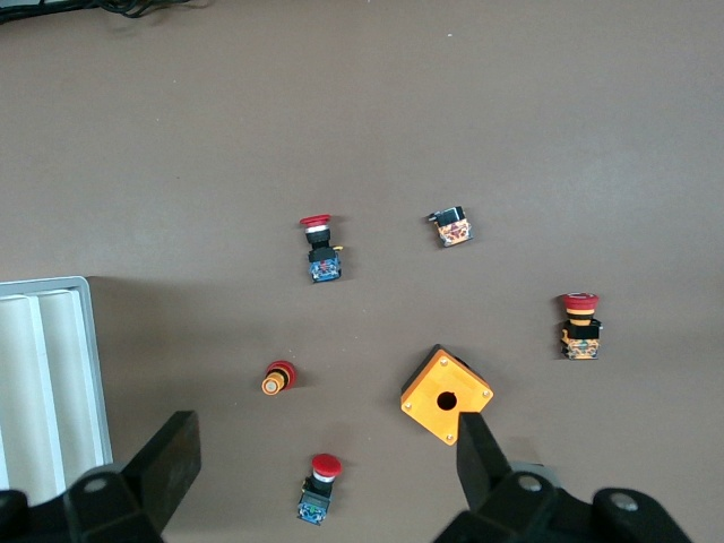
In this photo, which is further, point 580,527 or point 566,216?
point 566,216

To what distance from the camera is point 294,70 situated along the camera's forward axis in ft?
1.724

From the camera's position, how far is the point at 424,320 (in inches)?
21.13

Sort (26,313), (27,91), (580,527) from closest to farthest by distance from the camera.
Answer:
(580,527), (26,313), (27,91)

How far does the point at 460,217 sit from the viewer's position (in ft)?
1.631

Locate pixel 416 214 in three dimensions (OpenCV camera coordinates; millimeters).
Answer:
(62, -75, 527)

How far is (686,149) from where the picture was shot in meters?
0.499

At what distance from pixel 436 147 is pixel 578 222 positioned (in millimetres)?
190

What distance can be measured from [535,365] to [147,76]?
59.6 centimetres

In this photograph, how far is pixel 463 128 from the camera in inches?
20.31

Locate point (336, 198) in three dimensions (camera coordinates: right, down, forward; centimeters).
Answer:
(-3.5, -9.5, 53.3)

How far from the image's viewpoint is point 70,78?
1.796 ft

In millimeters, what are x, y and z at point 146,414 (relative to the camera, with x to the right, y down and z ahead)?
(-288, 182, 574)

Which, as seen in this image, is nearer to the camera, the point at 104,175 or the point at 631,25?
the point at 631,25

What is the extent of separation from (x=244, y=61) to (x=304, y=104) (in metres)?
0.091

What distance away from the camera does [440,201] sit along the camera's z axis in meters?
0.524

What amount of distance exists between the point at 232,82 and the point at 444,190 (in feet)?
0.950

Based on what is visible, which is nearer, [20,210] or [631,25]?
[631,25]

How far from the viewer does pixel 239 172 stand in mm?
540

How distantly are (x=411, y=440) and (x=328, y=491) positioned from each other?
0.394 ft

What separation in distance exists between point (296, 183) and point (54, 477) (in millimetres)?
437

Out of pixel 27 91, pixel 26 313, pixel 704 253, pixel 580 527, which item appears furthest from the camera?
pixel 27 91

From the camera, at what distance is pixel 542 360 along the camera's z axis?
0.530 metres
